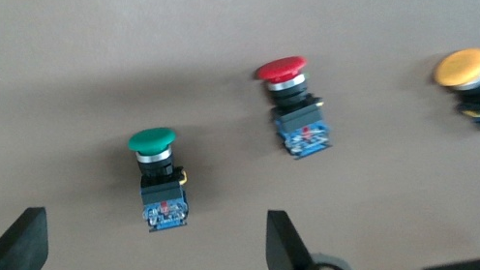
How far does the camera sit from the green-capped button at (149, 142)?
Around 302 millimetres
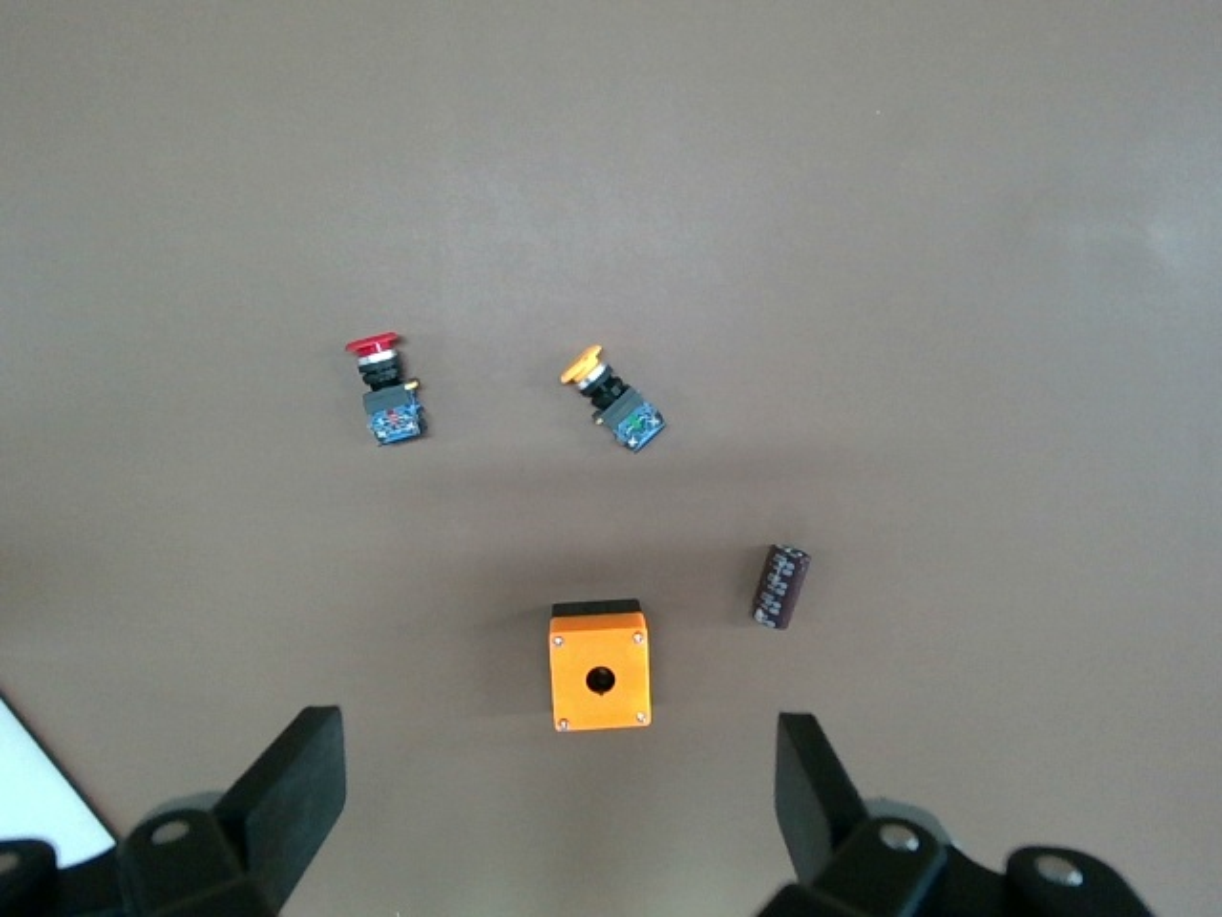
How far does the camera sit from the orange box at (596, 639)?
Around 541 millimetres
